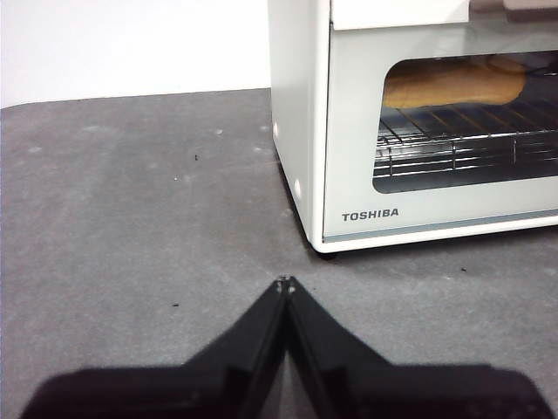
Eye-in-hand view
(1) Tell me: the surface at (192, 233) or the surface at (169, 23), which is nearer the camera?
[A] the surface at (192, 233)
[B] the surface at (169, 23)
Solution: [A] the surface at (192, 233)
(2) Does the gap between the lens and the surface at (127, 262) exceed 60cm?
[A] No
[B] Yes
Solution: [A] No
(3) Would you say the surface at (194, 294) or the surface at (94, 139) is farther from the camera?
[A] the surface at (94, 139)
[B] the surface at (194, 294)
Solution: [A] the surface at (94, 139)
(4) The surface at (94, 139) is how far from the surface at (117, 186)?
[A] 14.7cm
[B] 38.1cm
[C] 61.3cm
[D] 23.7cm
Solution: [A] 14.7cm
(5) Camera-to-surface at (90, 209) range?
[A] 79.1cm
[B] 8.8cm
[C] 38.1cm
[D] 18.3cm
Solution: [C] 38.1cm
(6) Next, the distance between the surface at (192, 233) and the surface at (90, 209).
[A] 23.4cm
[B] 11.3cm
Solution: [B] 11.3cm
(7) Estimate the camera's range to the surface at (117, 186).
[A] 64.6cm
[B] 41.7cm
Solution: [B] 41.7cm
